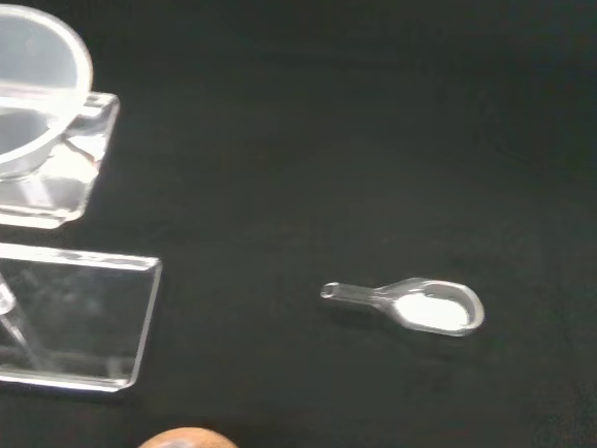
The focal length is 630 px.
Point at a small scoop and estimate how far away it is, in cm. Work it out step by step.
Position in the image: (408, 304)
Edge pixels: (322, 290), (484, 313)
Size in pixels = √((484 - 322)² + (313 - 290)²) = 164 px
Real size ≈ 11.0 cm
Depth = focal length × real size / size in pixels = 630 × 11.0 / 164 = 42.3 cm
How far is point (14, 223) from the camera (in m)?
0.27
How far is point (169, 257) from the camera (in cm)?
46.0
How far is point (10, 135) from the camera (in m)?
0.29
